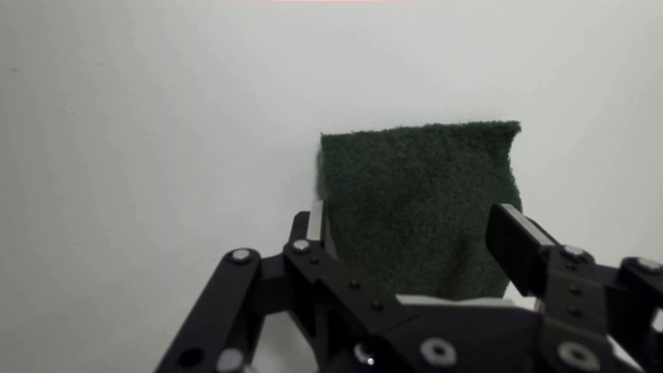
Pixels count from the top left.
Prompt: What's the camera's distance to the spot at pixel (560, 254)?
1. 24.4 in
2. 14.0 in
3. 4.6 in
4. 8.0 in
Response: 3. 4.6 in

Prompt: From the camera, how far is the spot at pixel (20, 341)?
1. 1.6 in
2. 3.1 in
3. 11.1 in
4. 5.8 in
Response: 4. 5.8 in

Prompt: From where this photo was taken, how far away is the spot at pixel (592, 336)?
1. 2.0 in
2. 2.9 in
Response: 2. 2.9 in

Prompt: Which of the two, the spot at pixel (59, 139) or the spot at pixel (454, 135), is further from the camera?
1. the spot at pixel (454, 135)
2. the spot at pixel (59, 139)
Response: 1. the spot at pixel (454, 135)

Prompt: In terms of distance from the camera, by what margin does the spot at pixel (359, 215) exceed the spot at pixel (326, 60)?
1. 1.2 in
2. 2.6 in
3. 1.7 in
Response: 1. 1.2 in

